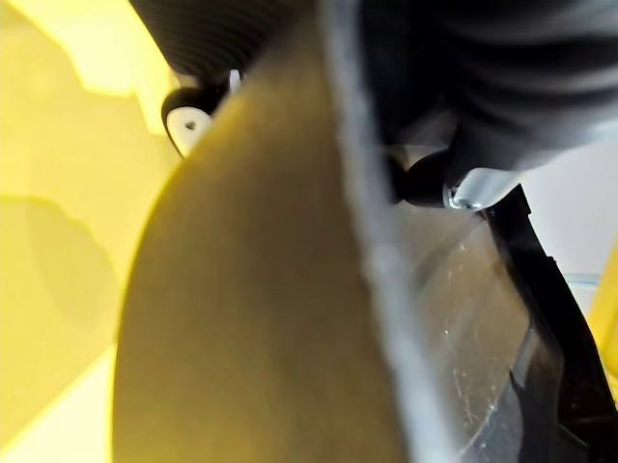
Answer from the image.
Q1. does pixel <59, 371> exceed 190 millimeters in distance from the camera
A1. No

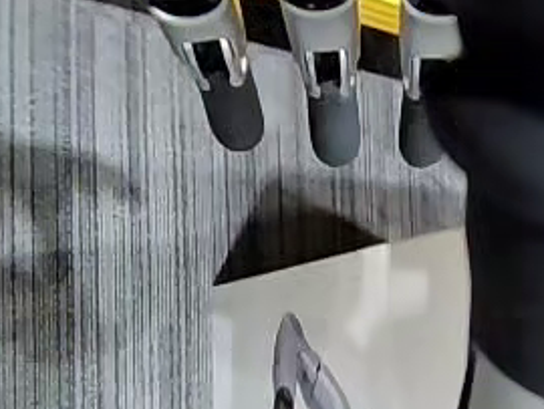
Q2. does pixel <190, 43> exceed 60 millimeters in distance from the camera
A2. Yes

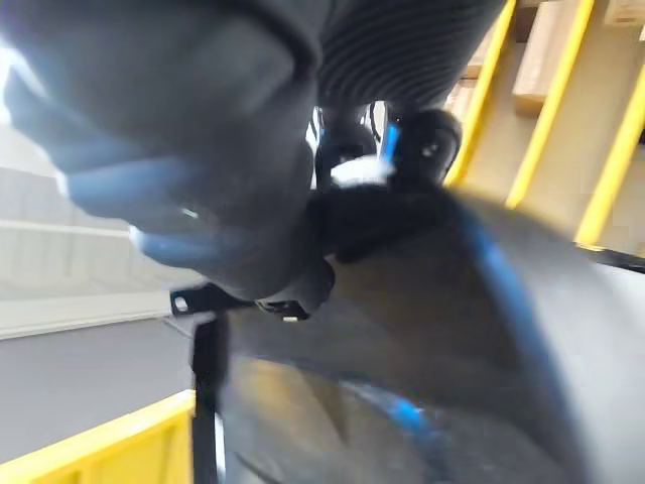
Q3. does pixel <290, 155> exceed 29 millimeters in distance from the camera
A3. Yes

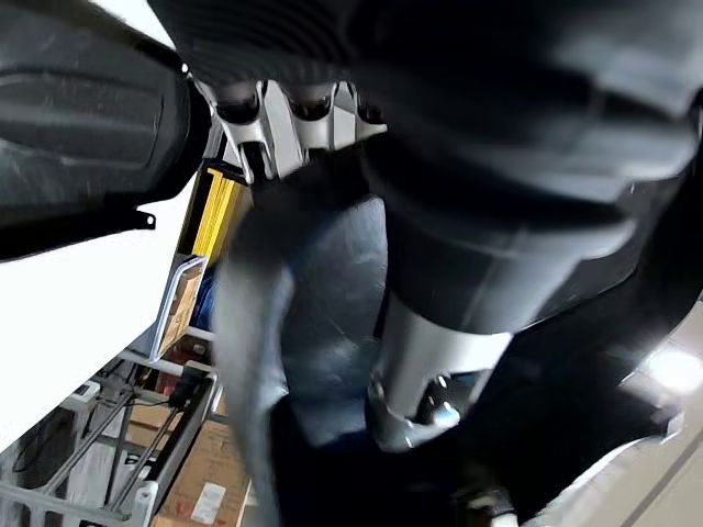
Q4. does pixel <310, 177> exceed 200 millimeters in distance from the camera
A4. No

